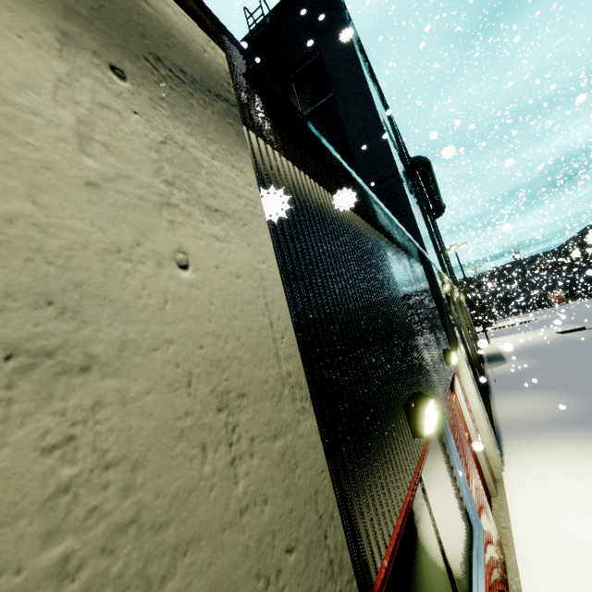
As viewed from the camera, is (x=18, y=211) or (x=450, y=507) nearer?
(x=18, y=211)

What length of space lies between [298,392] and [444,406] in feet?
13.0

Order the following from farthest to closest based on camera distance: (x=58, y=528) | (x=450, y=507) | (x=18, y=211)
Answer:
(x=450, y=507) → (x=18, y=211) → (x=58, y=528)

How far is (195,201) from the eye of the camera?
32.5 inches

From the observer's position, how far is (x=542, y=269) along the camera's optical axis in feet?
208

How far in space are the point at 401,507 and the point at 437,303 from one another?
6.11m

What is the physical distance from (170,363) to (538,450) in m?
9.32

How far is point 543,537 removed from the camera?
4438 mm

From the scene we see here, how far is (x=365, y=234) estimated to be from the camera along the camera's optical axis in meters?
3.35

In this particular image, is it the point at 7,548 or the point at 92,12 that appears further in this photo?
the point at 92,12

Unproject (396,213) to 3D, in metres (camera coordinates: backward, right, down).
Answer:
(-7.78, 2.64, -2.18)

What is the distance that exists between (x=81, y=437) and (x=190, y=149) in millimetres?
775

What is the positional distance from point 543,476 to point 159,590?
26.6 ft

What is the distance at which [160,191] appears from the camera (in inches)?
28.7

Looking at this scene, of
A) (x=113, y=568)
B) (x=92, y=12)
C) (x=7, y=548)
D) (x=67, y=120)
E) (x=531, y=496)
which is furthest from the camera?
(x=531, y=496)

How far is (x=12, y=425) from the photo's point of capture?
15.4 inches

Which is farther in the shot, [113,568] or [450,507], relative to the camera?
[450,507]

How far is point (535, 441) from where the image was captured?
24.3 ft

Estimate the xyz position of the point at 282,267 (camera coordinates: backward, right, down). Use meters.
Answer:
(-1.55, -0.07, -0.15)

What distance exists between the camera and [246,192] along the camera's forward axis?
1.06 m

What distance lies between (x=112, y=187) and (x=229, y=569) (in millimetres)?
806

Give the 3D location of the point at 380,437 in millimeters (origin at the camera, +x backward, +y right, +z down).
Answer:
(-1929, 551, 925)

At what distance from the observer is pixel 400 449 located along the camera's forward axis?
7.09 feet
